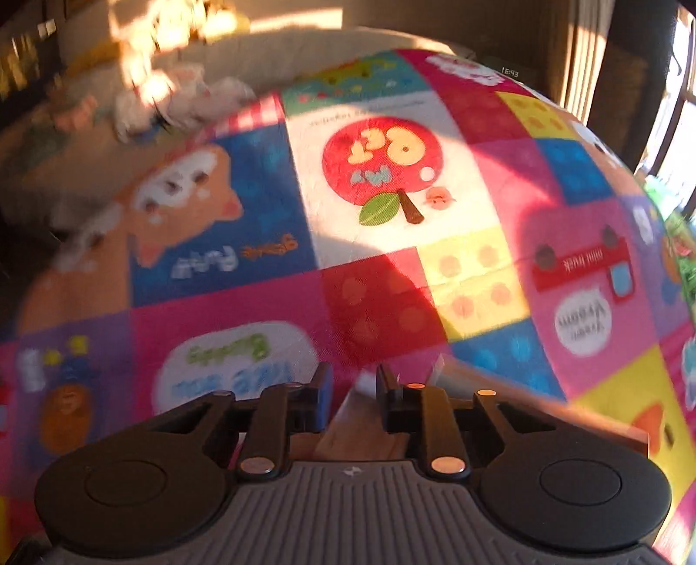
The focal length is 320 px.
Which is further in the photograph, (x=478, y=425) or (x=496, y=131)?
(x=496, y=131)

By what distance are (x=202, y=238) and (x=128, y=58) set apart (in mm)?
1489

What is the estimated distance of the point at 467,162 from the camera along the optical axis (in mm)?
329

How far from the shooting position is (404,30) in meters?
0.866

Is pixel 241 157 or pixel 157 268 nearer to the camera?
pixel 157 268

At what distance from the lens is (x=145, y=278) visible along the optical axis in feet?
0.930

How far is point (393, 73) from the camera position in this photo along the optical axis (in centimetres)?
37.7

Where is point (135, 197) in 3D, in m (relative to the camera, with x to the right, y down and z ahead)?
(-0.258, -0.115, 0.313)

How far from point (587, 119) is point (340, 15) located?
933 mm

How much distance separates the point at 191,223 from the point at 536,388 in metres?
0.388

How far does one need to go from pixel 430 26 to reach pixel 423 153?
0.944m

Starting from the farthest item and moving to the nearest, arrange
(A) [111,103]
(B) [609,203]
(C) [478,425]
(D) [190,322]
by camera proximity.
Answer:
(A) [111,103], (B) [609,203], (D) [190,322], (C) [478,425]

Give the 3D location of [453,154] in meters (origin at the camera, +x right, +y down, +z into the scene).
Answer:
(0.116, -0.158, 0.332)

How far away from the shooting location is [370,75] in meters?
0.379

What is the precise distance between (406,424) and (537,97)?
531 mm

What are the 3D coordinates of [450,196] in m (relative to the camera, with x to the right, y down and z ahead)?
(0.104, -0.103, 0.324)

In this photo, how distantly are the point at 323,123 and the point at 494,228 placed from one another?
9.17 inches

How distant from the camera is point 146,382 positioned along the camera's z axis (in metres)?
0.247

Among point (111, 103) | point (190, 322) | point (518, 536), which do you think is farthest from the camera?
point (111, 103)

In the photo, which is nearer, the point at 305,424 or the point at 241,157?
the point at 305,424

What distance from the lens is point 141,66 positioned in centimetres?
94.0

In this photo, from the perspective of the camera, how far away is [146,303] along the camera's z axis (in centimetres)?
27.7

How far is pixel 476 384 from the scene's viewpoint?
200mm
